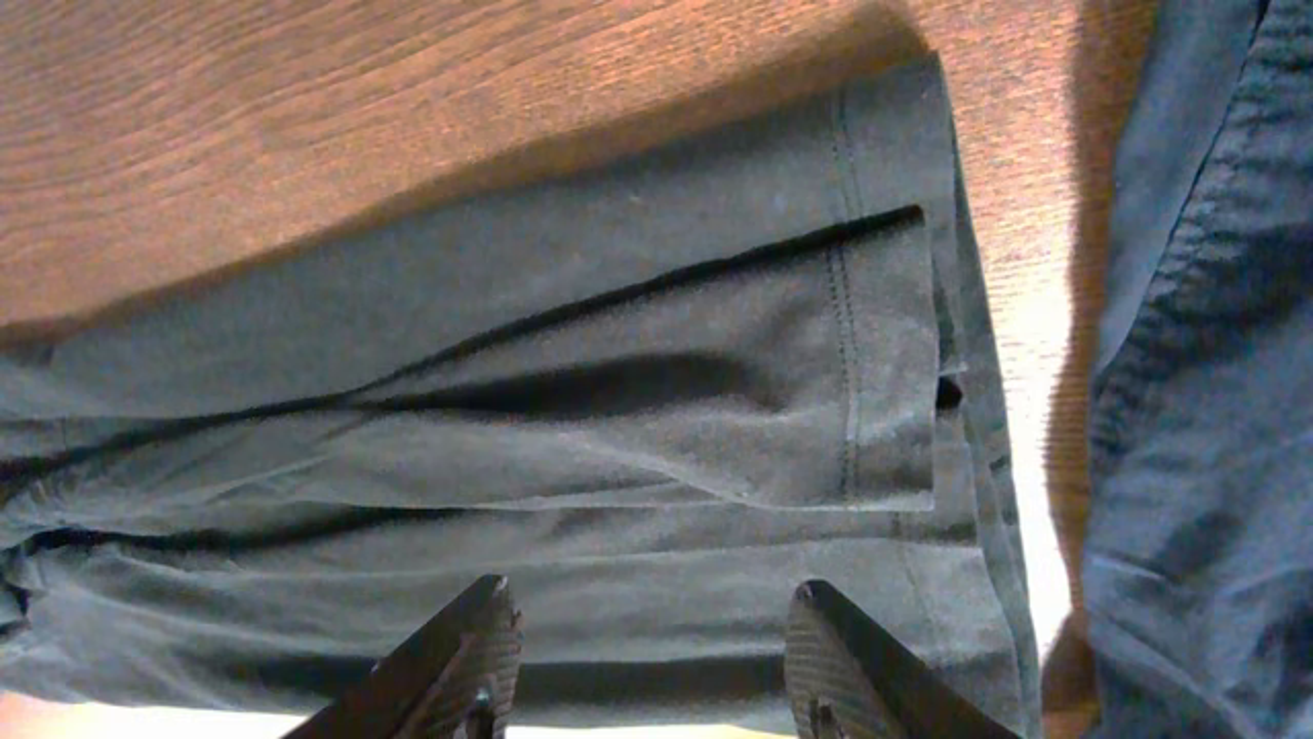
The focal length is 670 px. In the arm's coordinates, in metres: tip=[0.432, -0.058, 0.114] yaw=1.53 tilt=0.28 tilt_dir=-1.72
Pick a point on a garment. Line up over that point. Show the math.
Garment: at (618, 386)
Going straight down, the gripper lands at: (758, 346)
Error right in the picture ≈ -0.043 m
Error up in the picture ≈ -0.019 m
Picture right, in the arm's axes = (cos(yaw), sin(yaw)) = (cos(1.53), sin(1.53)) = (0.041, 0.999)
Picture up, in the arm's axes = (-sin(yaw), cos(yaw)) = (-0.999, 0.041)
Move = error right × picture right + error up × picture up = -0.043 × (0.041, 0.999) + (-0.019) × (-0.999, 0.041) = (0.017, -0.044) m
Goal = tip + move = (0.432, -0.058) + (0.017, -0.044) = (0.449, -0.102) m
Distance to move = √(0.017² + (-0.044)²) = 0.047 m
Lined up before moving (within 0.02 m)? 0.047 ≥ 0.02, so no
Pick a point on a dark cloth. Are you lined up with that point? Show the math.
Dark cloth: at (1201, 413)
Going straight down, the gripper lands at: (758, 346)
Error right in the picture ≈ 0.104 m
Error up in the picture ≈ 0.000 m
Picture right, in the arm's axes = (cos(yaw), sin(yaw)) = (cos(1.53), sin(1.53)) = (0.041, 0.999)
Picture up, in the arm's axes = (-sin(yaw), cos(yaw)) = (-0.999, 0.041)
Move = error right × picture right + error up × picture up = 0.104 × (0.041, 0.999) + 0.000 × (-0.999, 0.041) = (0.004, 0.104) m
Goal = tip + move = (0.432, -0.058) + (0.004, 0.104) = (0.436, 0.046) m
Distance to move = √(0.004² + 0.104²) = 0.104 m
Lined up (within 0.02 m)? 0.104 ≥ 0.02, so no
